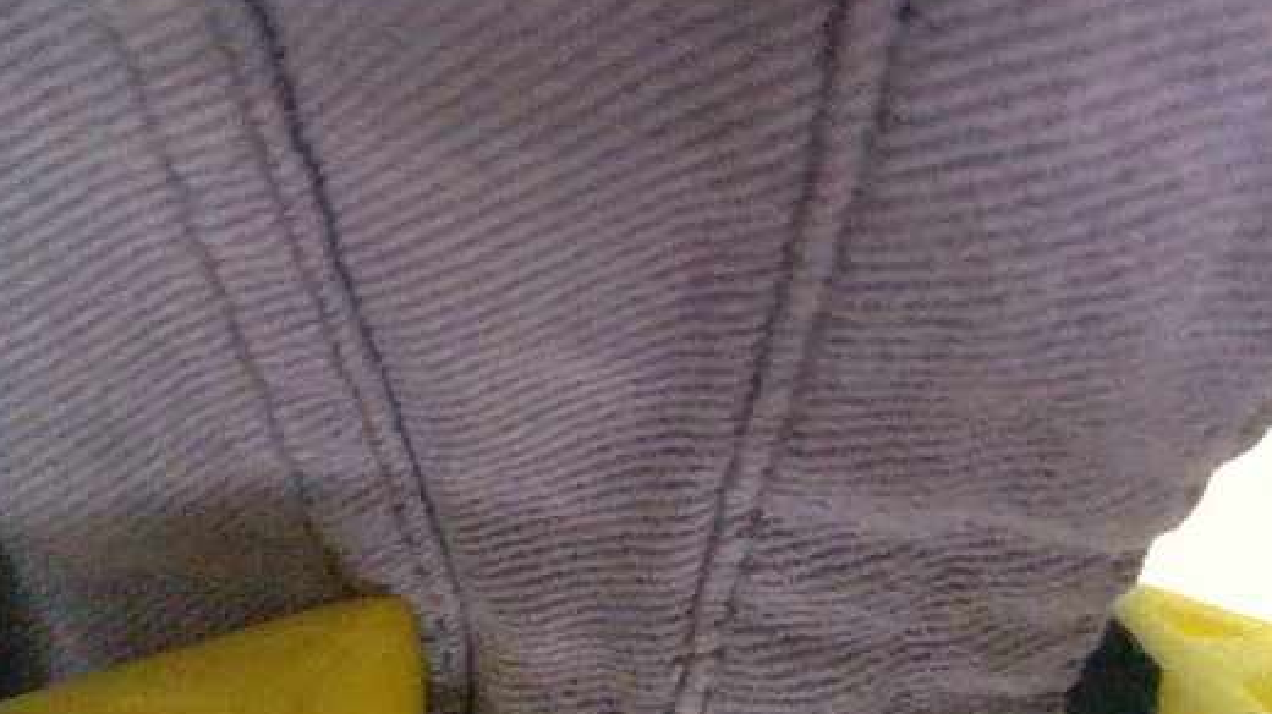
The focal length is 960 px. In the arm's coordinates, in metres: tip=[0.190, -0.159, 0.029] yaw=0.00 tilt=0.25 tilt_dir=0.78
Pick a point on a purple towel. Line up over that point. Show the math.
Purple towel: at (666, 184)
Spot straight below the gripper: (740, 631)
Gap right in the picture: about -0.007 m
Gap up in the picture: about 0.048 m
Picture right, in the arm's axes = (cos(yaw), sin(yaw)) = (cos(0.00), sin(0.00)) = (1.000, 0.000)
Picture up, in the arm's axes = (-sin(yaw), cos(yaw)) = (0.000, 1.000)
Move = gap right * picture right + gap up * picture up = -0.007 * (1.000, 0.000) + 0.048 * (0.000, 1.000) = (-0.007, 0.048) m
Target = tip + move = (0.190, -0.159) + (-0.007, 0.048) = (0.183, -0.111) m
Length of the move = sqrt((-0.007)^2 + 0.048^2) = 0.049 m
Lined up to begin with (within 0.02 m)? 0.049 >= 0.02, so no
